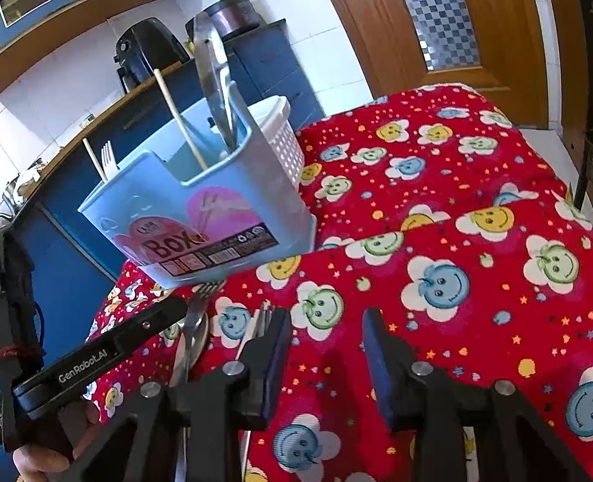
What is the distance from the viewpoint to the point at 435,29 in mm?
818

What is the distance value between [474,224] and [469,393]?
0.388ft

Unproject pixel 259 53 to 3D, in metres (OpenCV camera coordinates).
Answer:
(-0.175, -0.775, 0.984)

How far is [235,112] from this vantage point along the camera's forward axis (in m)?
0.174

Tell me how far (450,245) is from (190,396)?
0.152 metres

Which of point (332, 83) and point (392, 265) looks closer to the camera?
point (392, 265)

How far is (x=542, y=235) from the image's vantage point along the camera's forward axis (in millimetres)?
121

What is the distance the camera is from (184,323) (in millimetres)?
212

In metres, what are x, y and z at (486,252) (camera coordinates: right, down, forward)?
(0.108, 0.006, 0.135)

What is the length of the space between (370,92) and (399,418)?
143.0 cm

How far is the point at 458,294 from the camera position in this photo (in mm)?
132

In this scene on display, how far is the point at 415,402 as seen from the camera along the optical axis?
6.5cm

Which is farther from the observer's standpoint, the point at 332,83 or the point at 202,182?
the point at 332,83

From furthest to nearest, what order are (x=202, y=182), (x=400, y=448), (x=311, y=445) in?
(x=202, y=182), (x=311, y=445), (x=400, y=448)

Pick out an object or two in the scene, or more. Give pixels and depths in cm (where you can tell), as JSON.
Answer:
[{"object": "steel utensil", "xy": [214, 76], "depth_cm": 17.3}, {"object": "white perforated plastic basket", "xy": [285, 136]}, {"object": "table", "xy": [486, 247], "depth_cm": 13.7}]

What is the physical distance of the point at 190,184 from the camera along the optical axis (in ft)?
0.570

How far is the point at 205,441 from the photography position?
0.171 feet

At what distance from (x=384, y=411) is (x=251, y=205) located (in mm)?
151
